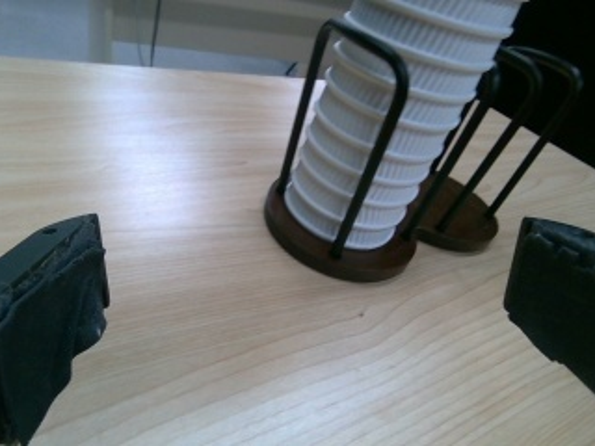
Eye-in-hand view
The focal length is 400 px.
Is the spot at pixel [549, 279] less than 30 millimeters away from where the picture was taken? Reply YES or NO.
NO.
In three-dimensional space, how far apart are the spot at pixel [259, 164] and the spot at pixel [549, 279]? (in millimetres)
263 millimeters.
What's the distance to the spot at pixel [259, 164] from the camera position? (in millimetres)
325 millimeters.
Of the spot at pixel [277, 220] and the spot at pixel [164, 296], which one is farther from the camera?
The spot at pixel [277, 220].
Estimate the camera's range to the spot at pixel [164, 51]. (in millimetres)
1920 millimeters.
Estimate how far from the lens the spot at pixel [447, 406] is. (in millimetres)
201 millimeters.
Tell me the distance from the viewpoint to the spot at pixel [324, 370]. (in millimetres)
194 millimeters.
